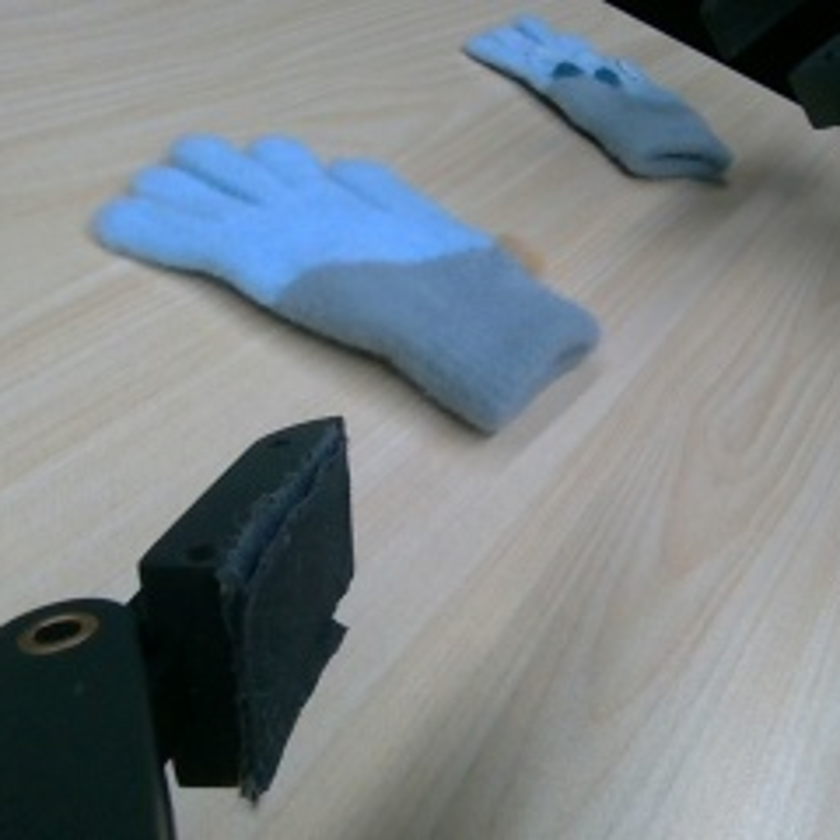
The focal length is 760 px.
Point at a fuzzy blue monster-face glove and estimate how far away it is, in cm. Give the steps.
Pixel: (320, 236)
Endpoints: (160, 165), (573, 366)
Size in pixels = sqrt((573 - 160)^2 + (366 - 165)^2) = 459 px
Physical size ≈ 13.3 cm
Distance = focal length * physical size / size in pixels = 760 * 13.3 / 459 = 22.0 cm
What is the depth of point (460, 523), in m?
0.173
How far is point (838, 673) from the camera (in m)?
0.175
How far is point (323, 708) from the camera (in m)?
0.137
